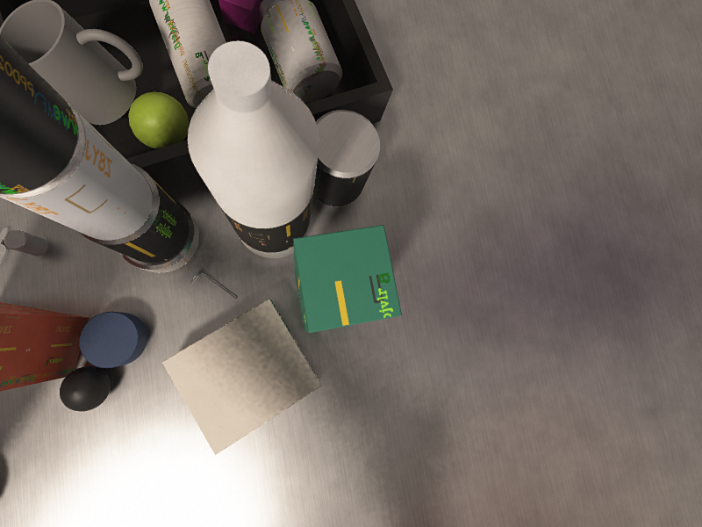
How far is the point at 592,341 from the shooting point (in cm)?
54.1

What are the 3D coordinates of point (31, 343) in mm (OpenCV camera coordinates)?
(-287, 72, 372)

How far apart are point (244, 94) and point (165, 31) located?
35.9cm

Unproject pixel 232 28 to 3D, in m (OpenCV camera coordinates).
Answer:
(-0.155, -0.306, 0.539)

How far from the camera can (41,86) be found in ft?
0.654

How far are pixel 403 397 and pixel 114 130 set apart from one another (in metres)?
0.474

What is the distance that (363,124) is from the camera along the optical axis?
0.427 m

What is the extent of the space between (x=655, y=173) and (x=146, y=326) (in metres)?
0.709

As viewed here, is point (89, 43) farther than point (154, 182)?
Yes

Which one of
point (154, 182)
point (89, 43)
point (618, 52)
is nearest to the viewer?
point (154, 182)

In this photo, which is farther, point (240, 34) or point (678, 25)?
point (678, 25)

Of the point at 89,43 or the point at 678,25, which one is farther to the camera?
the point at 678,25

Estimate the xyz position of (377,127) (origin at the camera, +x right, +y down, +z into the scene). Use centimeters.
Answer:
(3.5, -17.9, 54.8)

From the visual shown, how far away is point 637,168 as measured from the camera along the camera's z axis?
1.936 feet

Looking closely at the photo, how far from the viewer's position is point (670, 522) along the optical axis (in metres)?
0.518

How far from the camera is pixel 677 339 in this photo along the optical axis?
558 mm

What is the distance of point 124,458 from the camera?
45.0cm

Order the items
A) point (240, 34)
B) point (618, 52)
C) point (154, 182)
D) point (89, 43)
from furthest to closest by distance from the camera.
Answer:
1. point (618, 52)
2. point (240, 34)
3. point (89, 43)
4. point (154, 182)

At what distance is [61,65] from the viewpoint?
383 millimetres

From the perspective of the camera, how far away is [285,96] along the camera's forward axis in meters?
0.251

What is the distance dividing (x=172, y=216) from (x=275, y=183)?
176 millimetres

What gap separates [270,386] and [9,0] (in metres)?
0.518

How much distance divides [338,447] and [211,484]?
0.475 feet
